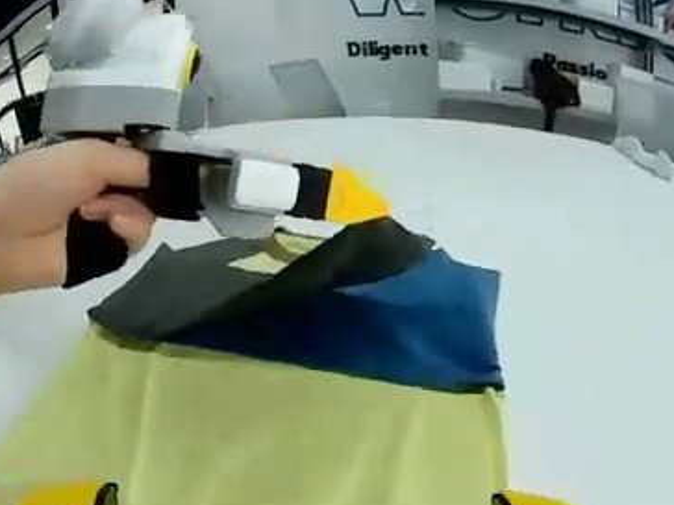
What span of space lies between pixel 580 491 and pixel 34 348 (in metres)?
0.47

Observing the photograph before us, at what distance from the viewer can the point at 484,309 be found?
0.28 metres

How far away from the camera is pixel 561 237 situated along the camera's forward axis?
40.5 centimetres

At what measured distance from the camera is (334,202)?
0.20 m

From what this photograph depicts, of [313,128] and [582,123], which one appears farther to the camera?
[582,123]

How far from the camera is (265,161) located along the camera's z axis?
0.539 ft

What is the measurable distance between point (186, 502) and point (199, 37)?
8.928 feet

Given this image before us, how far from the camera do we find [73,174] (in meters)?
0.13

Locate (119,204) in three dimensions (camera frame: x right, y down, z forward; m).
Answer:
(-0.095, -0.025, 0.154)

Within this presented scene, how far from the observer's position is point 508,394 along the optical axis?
0.23 m

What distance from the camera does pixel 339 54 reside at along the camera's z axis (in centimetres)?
241.1

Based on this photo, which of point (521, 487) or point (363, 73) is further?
point (363, 73)

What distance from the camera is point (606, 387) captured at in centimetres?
22.0

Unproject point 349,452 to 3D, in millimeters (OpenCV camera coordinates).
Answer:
(9, 112, 200)

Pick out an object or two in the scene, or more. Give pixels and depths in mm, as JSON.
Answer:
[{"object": "T-shirt", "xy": [312, 463], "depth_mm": 195}]

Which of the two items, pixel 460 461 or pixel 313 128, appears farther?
pixel 313 128

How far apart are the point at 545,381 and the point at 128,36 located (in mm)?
314

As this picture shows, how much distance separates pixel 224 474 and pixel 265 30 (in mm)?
2687
